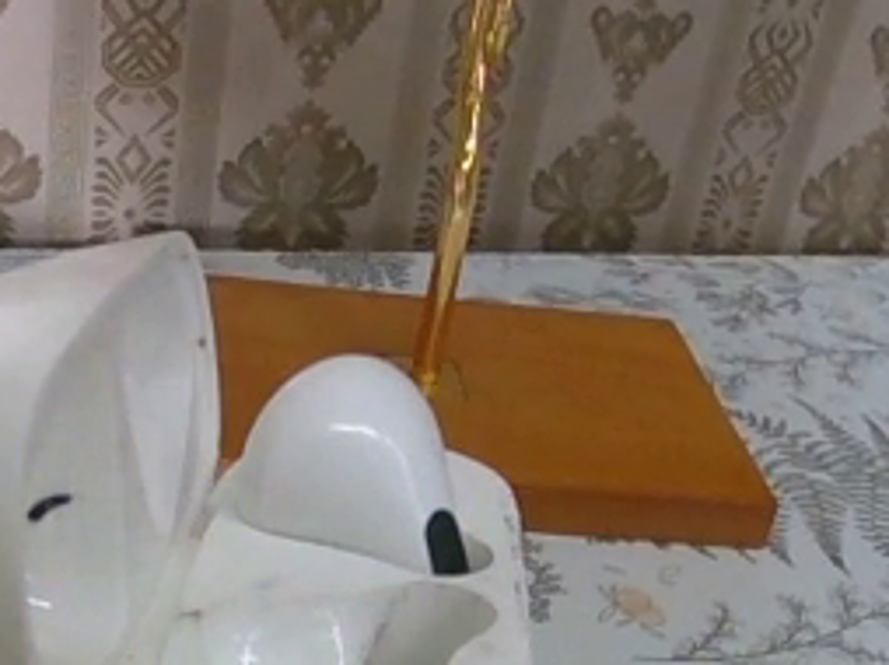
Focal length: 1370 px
Input: Between the lid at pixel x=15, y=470 and the image centre, which has the smaller pixel x-coordinate, the centre or the object?
Output: the object
Input: Sliding the camera sideways to centre the lid, which way should it move, right or left?
Output: left
